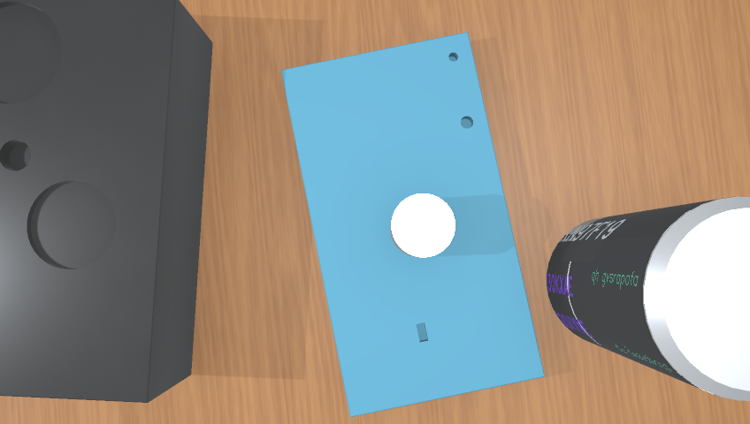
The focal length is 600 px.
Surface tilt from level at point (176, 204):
90°
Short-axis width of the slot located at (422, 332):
0.4 cm
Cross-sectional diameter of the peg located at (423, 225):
2.9 cm
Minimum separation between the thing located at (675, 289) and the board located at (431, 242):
1.3 cm
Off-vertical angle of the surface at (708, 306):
90°
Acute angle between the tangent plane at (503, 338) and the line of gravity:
90°
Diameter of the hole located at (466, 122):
0.6 cm
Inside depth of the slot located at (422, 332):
0.5 cm
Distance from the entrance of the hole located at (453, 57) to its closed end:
0.6 cm
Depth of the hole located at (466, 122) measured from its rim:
0.6 cm
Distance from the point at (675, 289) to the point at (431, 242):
10.4 cm
